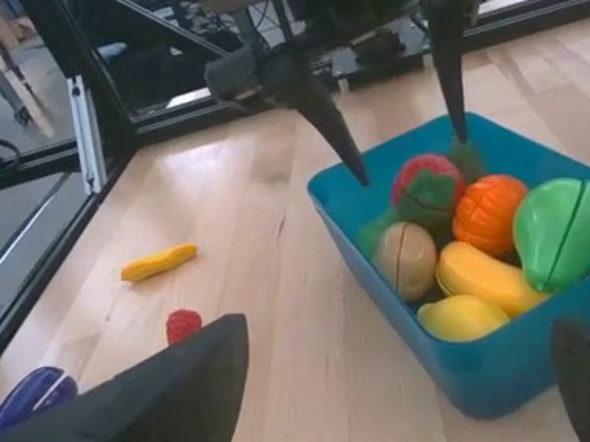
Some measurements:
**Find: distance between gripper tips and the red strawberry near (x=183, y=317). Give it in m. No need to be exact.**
About 0.27 m

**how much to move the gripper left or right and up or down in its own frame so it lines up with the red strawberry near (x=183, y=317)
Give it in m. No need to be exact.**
Left 0.13 m; down 0.10 m

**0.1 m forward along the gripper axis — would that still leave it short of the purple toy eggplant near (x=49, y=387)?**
Yes

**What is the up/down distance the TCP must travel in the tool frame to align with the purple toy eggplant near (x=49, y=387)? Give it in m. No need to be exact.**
Down 0.13 m

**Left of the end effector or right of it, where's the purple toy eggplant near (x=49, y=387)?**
Left

